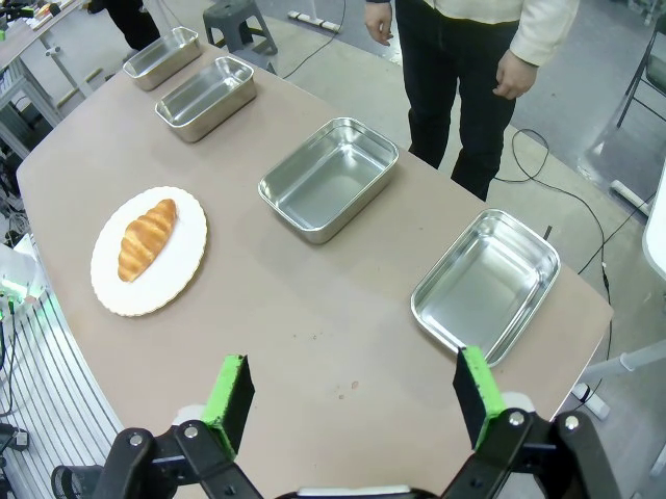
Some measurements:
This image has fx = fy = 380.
Nearer to camera: point (636, 376), or point (431, 287)?
Answer:
point (431, 287)
For this image, is the camera closer to point (94, 132) or not, when compared with point (299, 322)?
Answer:
no
Is distance camera to point (332, 68) smaller than 4500 millimetres?
Answer:
yes
Is it more than 990 millimetres from the camera to point (536, 402)?
Answer:
no
Looking at this photo, what's the depth of point (609, 392)?
Answer:
~1113 millimetres
What is the true 3D distance from point (536, 402) to point (332, 68)?
Answer:
~2129 millimetres
